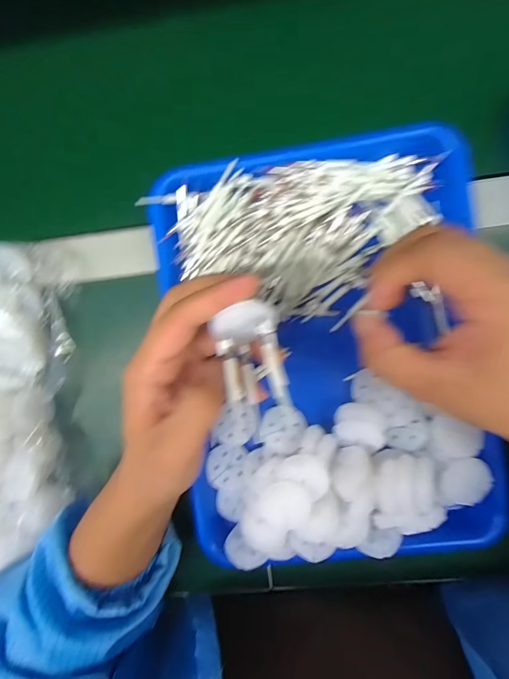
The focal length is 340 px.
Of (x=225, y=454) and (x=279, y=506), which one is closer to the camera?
(x=279, y=506)

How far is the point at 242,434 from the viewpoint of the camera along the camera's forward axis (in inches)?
11.77

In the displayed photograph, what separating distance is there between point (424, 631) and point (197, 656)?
0.170 metres

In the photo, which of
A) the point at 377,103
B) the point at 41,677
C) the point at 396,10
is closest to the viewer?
the point at 41,677

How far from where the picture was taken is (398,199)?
0.901 ft

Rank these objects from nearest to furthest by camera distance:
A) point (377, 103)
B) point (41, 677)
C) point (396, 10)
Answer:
point (41, 677)
point (396, 10)
point (377, 103)

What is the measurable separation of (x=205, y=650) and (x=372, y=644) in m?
0.132

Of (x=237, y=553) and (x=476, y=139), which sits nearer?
(x=237, y=553)

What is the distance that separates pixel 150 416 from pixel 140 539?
0.342 feet

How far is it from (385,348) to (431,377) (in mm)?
28

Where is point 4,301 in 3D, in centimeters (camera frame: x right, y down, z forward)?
(-21.0, -3.2, 28.2)

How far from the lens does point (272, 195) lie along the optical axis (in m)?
0.269

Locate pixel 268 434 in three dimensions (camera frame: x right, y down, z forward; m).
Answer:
(0.012, 0.078, 0.290)

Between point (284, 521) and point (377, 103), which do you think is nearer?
point (284, 521)

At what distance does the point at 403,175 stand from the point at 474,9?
583 millimetres

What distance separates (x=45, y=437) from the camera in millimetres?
294

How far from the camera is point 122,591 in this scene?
24.9 cm

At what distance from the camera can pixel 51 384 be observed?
0.976ft

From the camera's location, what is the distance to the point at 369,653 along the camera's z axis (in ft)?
0.901

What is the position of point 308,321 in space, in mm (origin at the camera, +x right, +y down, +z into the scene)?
(45, -16, 293)

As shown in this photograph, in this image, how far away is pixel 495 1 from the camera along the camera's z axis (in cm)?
57.2

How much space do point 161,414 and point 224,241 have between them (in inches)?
5.82

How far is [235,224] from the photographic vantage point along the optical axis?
27.0cm
